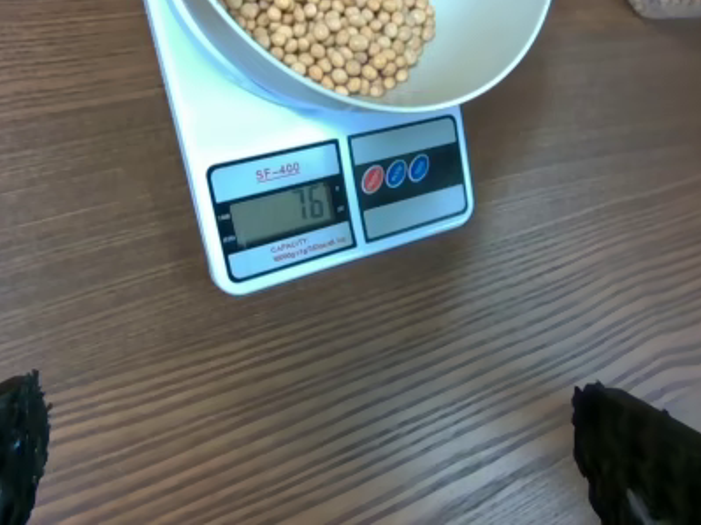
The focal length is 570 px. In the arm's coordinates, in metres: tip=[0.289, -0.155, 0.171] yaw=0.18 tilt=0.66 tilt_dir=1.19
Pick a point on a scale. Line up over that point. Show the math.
Scale: at (325, 185)
Going straight down, the gripper lands at: (172, 313)
Offset right in the image ≈ 0.068 m
Offset up in the image ≈ 0.062 m
Image right, in the arm's axes = (cos(yaw), sin(yaw)) = (cos(0.18), sin(0.18)) = (0.984, 0.179)
Image up, in the arm's axes = (-sin(yaw), cos(yaw)) = (-0.179, 0.984)
Move = offset right × image right + offset up × image up = 0.068 × (0.984, 0.179) + 0.062 × (-0.179, 0.984) = (0.056, 0.073) m
Goal = tip + move = (0.289, -0.155) + (0.056, 0.073) = (0.345, -0.082) m
Distance to move = √(0.056² + 0.073²) = 0.092 m
Already lined up (within 0.02 m)? 0.092 ≥ 0.02, so no
